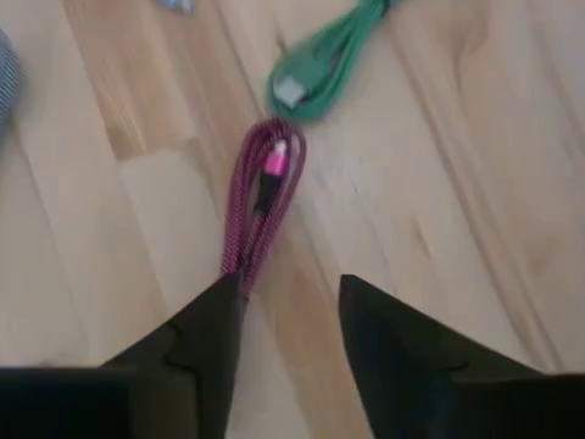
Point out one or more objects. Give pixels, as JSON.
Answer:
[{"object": "green cable", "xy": [333, 55]}, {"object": "magenta cable", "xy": [260, 212]}]

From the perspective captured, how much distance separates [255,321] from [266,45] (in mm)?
143

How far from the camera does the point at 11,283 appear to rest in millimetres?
187

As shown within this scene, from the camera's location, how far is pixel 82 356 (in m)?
0.186

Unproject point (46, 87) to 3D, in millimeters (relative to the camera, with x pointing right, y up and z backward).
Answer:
(-130, 70, -199)

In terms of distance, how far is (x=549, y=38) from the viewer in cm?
22.3

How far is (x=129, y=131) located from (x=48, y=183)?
0.050 metres

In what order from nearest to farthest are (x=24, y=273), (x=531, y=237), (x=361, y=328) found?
(x=361, y=328)
(x=24, y=273)
(x=531, y=237)

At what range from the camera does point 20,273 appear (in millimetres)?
188

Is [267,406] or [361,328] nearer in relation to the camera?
[361,328]

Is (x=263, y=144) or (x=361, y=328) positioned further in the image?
(x=263, y=144)

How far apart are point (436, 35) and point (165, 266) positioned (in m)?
0.186

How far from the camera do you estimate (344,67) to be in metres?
0.205

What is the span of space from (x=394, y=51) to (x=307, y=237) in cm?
10.8

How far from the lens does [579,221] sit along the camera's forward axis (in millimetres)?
214

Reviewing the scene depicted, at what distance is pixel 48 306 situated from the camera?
7.37 inches

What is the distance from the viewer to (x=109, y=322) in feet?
0.620

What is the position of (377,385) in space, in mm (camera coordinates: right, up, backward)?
(17, -34, -83)
